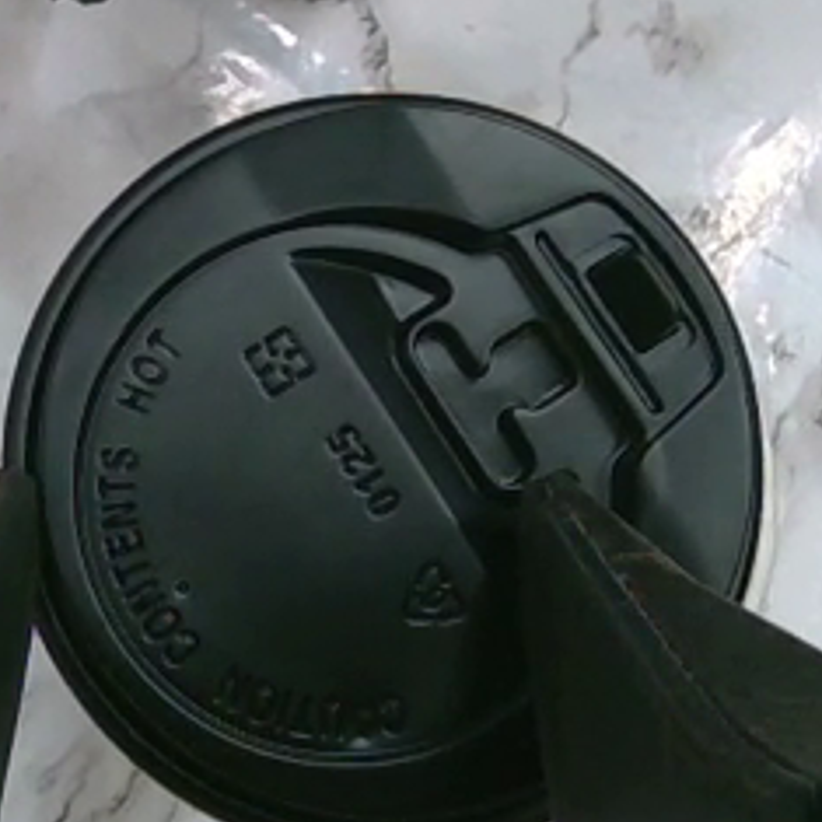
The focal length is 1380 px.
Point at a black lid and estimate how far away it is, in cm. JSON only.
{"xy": [376, 313], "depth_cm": 15.3}
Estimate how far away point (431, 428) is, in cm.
15.1
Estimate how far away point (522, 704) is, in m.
0.146
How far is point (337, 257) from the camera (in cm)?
15.4
